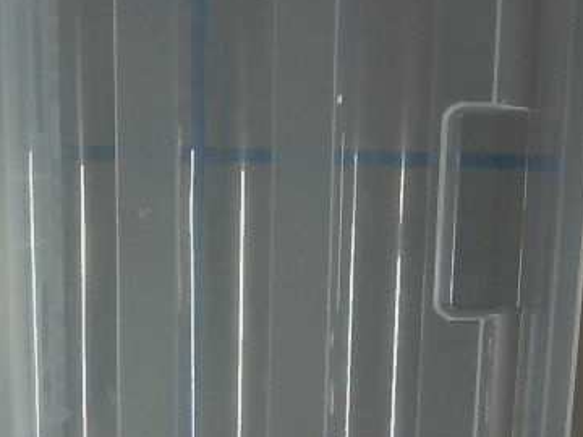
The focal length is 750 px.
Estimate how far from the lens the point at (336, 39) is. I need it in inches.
about 18.5 inches

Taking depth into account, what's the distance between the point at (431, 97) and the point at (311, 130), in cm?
about 7.7 centimetres

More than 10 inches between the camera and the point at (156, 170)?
yes

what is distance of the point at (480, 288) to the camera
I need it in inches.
about 19.6 inches

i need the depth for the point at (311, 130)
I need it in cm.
about 47.4 centimetres

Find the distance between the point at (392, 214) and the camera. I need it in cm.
about 48.7 centimetres

